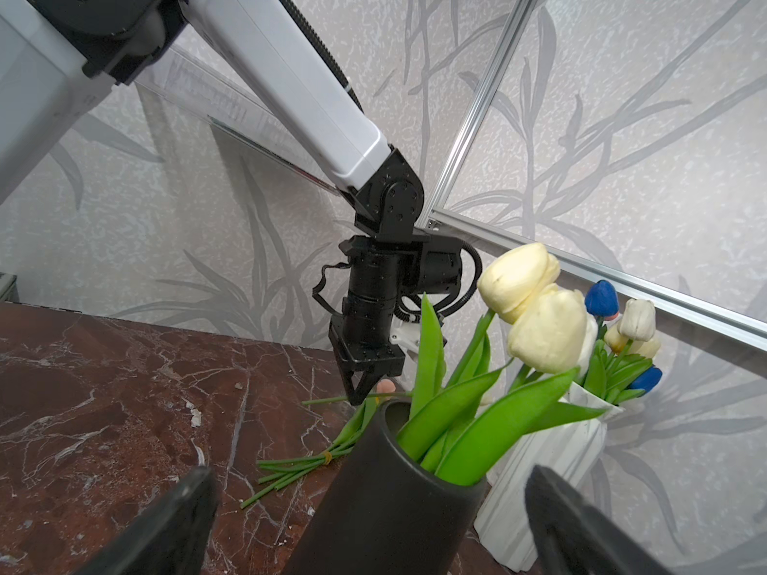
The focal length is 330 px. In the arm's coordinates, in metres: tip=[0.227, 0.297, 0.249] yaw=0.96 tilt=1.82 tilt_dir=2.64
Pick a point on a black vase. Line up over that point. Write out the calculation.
Black vase: pixel (390, 523)
Spot straight below the gripper: below the picture
Offset right in the picture ≈ 0.042 m
Offset up in the picture ≈ 0.061 m
Picture right, in the arm's axes = (cos(yaw), sin(yaw)) = (cos(0.96), sin(0.96)) = (0.574, 0.819)
Picture up, in the arm's axes = (-sin(yaw), cos(yaw)) = (-0.819, 0.574)
Move = offset right × picture right + offset up × picture up = 0.042 × (0.574, 0.819) + 0.061 × (-0.819, 0.574) = (-0.026, 0.069) m
Goal = tip + move = (0.227, 0.297) + (-0.026, 0.069) = (0.201, 0.366) m
Length of the move = √((-0.026)² + 0.069²) = 0.074 m
Lined up already (within 0.02 m)? 0.074 ≥ 0.02, so no
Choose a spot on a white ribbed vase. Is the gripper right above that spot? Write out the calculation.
White ribbed vase: pixel (565, 448)
Spot straight below the gripper: below the picture
Offset right in the picture ≈ 0.299 m
Offset up in the picture ≈ 0.270 m
Picture right, in the arm's axes = (cos(yaw), sin(yaw)) = (cos(0.96), sin(0.96)) = (0.574, 0.819)
Picture up, in the arm's axes = (-sin(yaw), cos(yaw)) = (-0.819, 0.574)
Move = offset right × picture right + offset up × picture up = 0.299 × (0.574, 0.819) + 0.270 × (-0.819, 0.574) = (-0.050, 0.400) m
Goal = tip + move = (0.227, 0.297) + (-0.050, 0.400) = (0.177, 0.697) m
Length of the move = √((-0.050)² + 0.400²) = 0.403 m
Lined up (within 0.02 m)? 0.403 ≥ 0.02, so no
